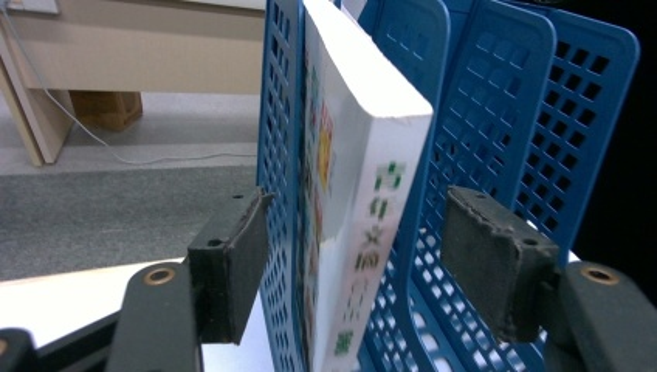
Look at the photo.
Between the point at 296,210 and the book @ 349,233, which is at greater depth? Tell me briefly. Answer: The point at 296,210 sits farther back.
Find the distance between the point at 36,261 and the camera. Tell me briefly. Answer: Depth: 40.7in.
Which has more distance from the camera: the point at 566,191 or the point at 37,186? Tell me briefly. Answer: I think the point at 37,186.
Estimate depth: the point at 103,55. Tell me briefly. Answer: 47.2in from the camera.
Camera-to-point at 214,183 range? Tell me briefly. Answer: It's roughly 57.7in from the lens.
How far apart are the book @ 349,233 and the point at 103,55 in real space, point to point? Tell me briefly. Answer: roughly 57.1in
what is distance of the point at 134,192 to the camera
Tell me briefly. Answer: Approximately 52.5in.
